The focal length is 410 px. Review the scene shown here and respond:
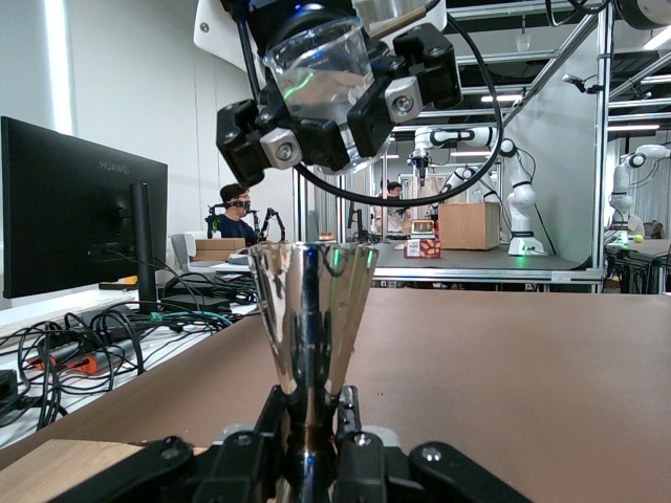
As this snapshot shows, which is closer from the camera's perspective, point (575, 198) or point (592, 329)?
point (592, 329)

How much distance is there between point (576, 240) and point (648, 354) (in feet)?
5.411

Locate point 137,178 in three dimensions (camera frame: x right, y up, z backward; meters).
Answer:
(-0.535, 0.205, -1.073)

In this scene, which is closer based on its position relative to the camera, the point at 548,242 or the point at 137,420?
the point at 137,420

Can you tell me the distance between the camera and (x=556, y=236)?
244.6 centimetres

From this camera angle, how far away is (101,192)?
36.83 inches

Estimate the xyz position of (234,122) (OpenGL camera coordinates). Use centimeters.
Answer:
(-7.0, 8.9, -27.0)

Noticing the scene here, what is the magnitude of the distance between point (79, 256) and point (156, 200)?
0.334m

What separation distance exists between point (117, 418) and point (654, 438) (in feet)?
2.009

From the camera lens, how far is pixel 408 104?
24.4cm

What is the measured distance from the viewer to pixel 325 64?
229mm

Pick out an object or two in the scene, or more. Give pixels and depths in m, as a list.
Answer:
- tumbler (321,71): 0.231 m
- jigger (311,315): 0.108 m

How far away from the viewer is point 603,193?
73.62 inches

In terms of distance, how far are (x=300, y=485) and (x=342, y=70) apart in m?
0.207

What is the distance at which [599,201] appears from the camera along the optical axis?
6.159 feet

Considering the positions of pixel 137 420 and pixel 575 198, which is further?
pixel 575 198

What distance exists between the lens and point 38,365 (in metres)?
0.641

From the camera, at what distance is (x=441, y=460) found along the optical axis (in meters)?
0.106
